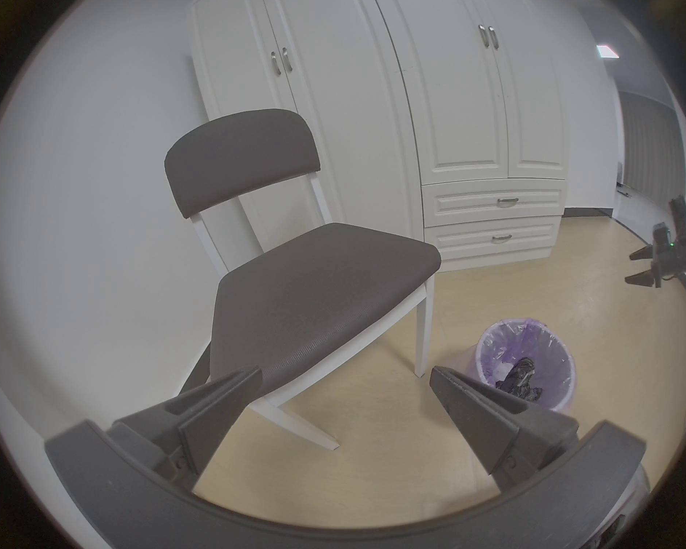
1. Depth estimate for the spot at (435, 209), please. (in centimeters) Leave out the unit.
71.7
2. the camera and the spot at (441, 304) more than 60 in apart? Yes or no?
no
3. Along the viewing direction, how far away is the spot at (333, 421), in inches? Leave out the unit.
18.4
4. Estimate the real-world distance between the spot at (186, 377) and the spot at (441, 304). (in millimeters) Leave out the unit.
1116
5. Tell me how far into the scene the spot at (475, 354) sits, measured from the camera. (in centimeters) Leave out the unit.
31.1
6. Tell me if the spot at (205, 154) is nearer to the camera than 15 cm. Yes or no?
no
